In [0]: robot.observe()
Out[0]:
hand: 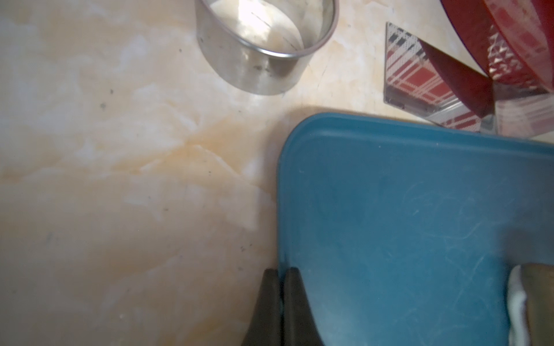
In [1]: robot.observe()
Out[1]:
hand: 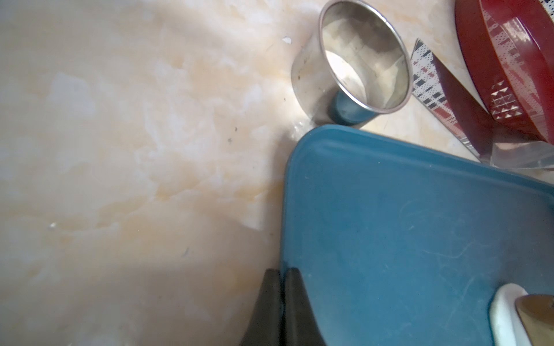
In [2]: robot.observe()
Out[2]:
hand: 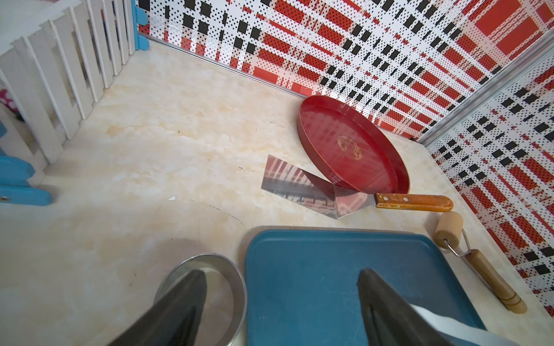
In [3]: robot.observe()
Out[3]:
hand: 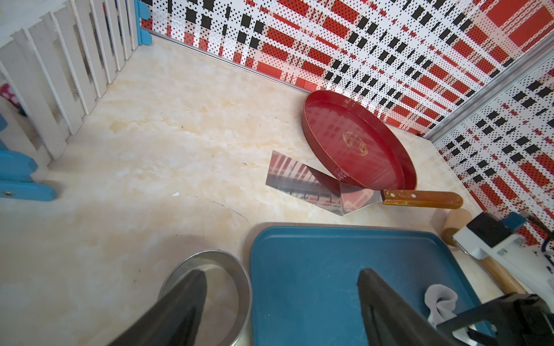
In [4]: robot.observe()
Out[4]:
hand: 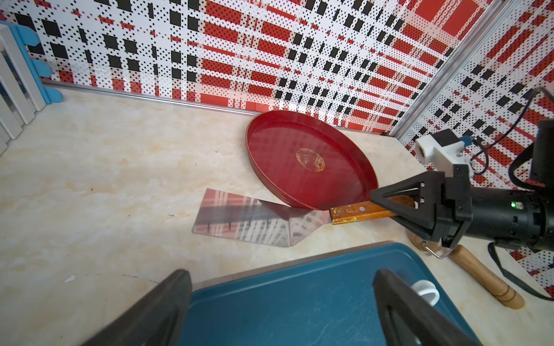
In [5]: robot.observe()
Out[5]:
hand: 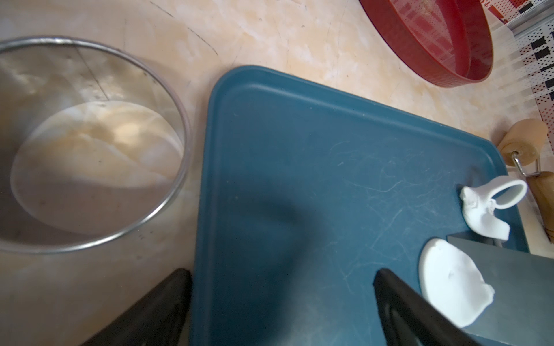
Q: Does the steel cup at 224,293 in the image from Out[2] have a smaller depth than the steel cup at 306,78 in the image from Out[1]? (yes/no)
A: no
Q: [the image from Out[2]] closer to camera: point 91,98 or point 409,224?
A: point 91,98
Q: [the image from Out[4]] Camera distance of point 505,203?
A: approx. 0.198 m
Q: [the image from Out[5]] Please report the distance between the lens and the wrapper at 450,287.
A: approx. 0.162 m
